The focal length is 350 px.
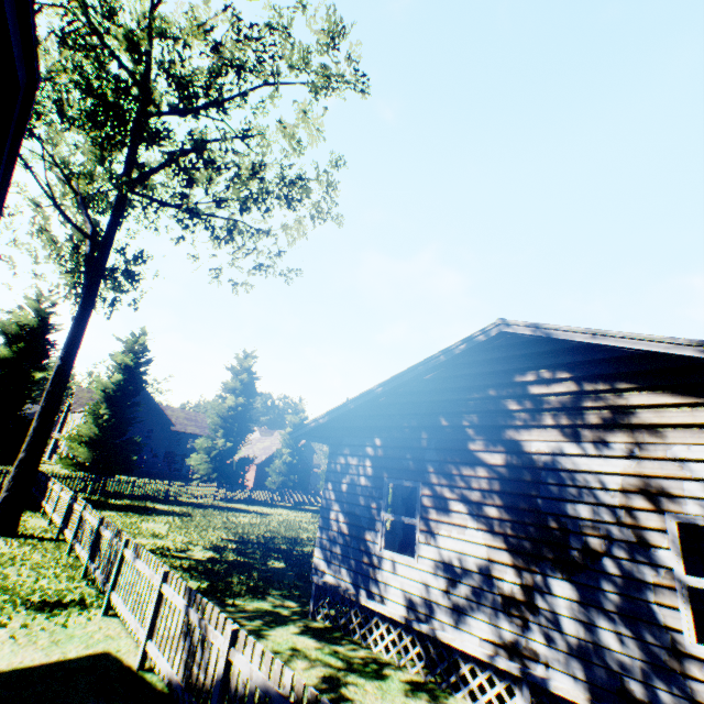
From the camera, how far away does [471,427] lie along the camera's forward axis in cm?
725

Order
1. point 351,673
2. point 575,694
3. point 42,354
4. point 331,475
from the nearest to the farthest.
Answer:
point 575,694 < point 351,673 < point 331,475 < point 42,354

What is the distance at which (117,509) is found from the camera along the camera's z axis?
19312 mm

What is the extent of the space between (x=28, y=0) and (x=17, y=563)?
41.5 ft

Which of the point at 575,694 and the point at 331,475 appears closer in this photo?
the point at 575,694

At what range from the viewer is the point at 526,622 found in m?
5.57

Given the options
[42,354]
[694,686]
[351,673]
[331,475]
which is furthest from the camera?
[42,354]

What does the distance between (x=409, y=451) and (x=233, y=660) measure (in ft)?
16.2

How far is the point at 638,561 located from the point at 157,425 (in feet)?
180

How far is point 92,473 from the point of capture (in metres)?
25.2

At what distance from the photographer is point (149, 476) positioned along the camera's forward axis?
45531 mm

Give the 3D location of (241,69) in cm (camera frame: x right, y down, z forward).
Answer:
(-405, -1034, 1290)

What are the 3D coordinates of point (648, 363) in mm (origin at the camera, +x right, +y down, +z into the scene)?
(4685, 183, 5562)

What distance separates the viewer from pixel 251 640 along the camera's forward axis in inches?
163

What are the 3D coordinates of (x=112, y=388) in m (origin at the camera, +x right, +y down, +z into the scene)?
(-17.88, 2.75, 26.31)

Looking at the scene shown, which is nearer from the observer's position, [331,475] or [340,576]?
[340,576]

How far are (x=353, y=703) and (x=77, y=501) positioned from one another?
11.7 meters

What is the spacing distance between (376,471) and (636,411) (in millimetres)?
5278

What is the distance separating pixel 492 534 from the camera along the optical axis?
6328 mm

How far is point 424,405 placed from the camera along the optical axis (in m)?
8.21

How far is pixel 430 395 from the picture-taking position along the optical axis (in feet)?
26.8

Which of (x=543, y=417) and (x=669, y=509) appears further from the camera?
(x=543, y=417)

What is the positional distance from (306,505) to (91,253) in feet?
94.1
